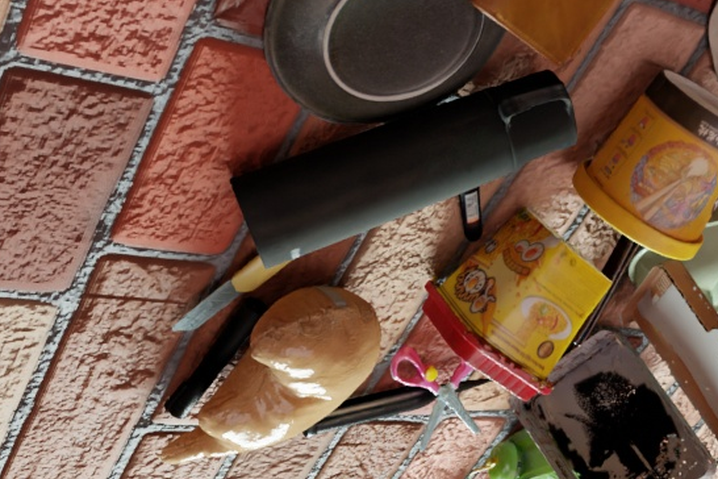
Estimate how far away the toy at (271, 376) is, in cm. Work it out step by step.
Opposite edges: (336, 286), (208, 457)
Physical size parallel to the image plane ≈ 17.4 cm
Apparent size = √((336 − 208)² + (457 − 286)²) = 214 px
Focal length ≈ 1210 px
Depth = focal length × physical size ÷ apparent size = 1210 × 17.4 ÷ 214 = 98.4 cm
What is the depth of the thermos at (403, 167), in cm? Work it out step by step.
Opposite edges: (245, 224), (572, 105)
Physical size parallel to the image plane ≈ 24.5 cm
Apparent size = √((572 − 245)² + (224 − 105)²) = 348 px
Depth = focal length × physical size ÷ apparent size = 1210 × 24.5 ÷ 348 = 85.2 cm
